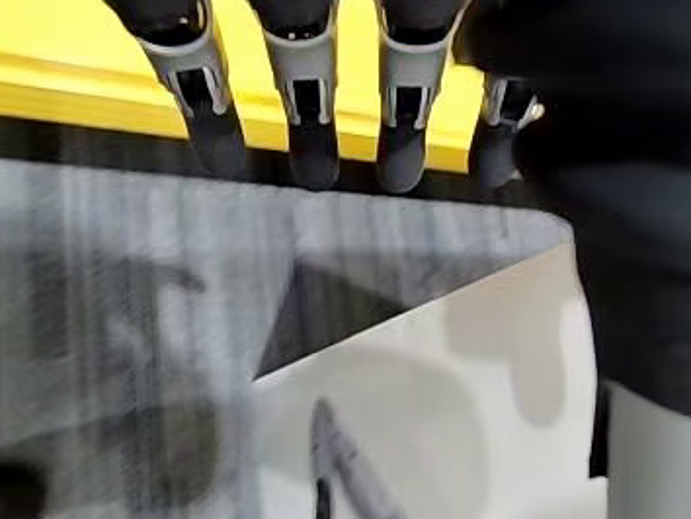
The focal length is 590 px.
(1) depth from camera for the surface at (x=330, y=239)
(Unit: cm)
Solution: 68.6cm
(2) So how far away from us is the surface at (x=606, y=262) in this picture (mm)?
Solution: 60mm
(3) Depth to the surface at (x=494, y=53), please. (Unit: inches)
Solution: 2.4in
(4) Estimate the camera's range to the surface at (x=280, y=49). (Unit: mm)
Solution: 132mm
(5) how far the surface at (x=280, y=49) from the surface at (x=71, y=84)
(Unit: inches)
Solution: 14.2in
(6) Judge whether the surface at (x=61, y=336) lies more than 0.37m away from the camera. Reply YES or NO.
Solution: YES
